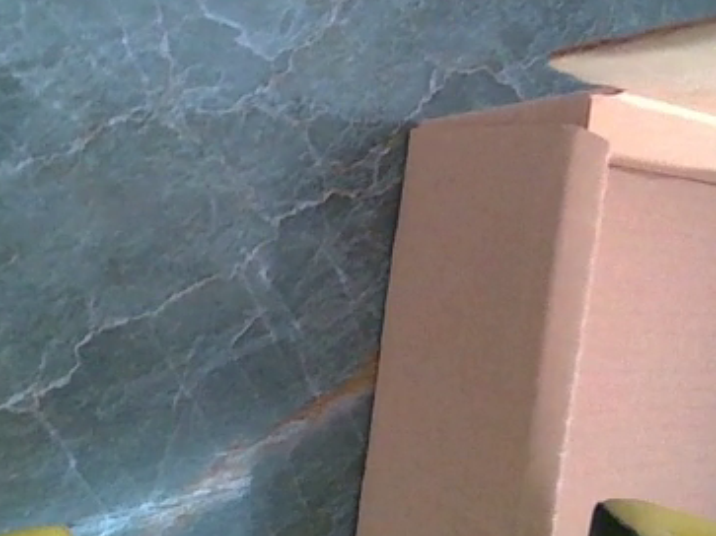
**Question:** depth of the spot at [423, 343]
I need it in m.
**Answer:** 0.12 m.

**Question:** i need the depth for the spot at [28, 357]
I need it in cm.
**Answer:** 11 cm.

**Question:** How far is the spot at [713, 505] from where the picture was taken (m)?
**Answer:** 0.19 m.

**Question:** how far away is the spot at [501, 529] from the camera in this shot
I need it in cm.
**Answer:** 10 cm.

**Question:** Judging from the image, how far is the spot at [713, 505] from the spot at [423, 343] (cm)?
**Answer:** 11 cm.

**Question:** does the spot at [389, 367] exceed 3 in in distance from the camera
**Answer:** Yes.

